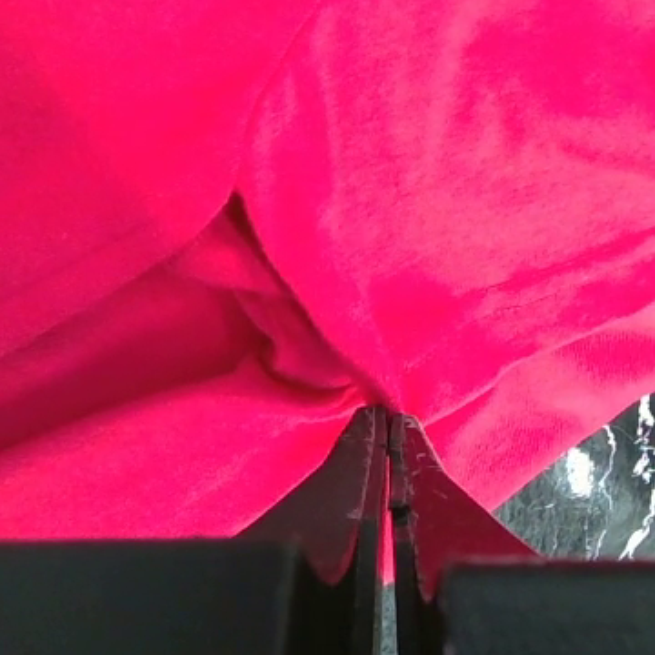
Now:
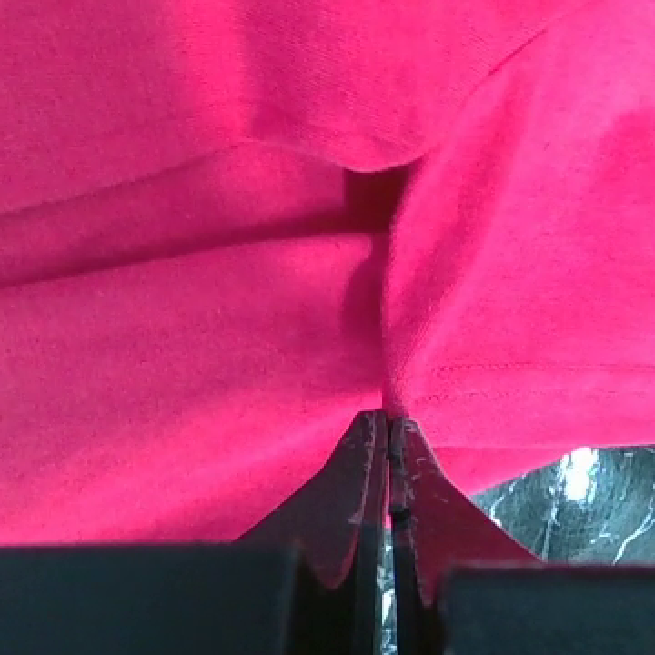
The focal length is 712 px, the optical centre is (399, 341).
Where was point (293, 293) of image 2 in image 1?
[138, 456]
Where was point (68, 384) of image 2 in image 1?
out of view
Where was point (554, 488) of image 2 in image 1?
hidden
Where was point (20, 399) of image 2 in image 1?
out of view
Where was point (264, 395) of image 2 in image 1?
hidden
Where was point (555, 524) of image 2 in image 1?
hidden
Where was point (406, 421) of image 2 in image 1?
on the gripper
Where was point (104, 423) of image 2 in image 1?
out of view
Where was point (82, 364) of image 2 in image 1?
out of view
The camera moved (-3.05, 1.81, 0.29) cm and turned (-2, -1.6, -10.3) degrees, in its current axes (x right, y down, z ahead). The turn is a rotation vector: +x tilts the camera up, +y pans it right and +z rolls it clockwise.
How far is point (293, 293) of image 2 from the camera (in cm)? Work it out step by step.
Same point in image 1: (138, 456)
Lens distortion: small
Corrected for the turn = (138, 456) rotated by (2, 1.6, 10.3) degrees = (147, 384)
Shift in x = 147 − 293 = -146 px
Pixels from centre = 147 − 399 = -252 px
Depth = (focal length × move right − pixels from centre × move ahead) / shift = (712 × (-3.05) − (-252) × 0.29) / (-146) = (-2171.6 − (-73.08)) / (-146) = -2098.52 / (-146) = 14.4 cm
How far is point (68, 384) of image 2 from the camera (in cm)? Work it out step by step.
Same point in image 1: out of view, so can't triangulate
Estimated depth ≈ 13.1 cm
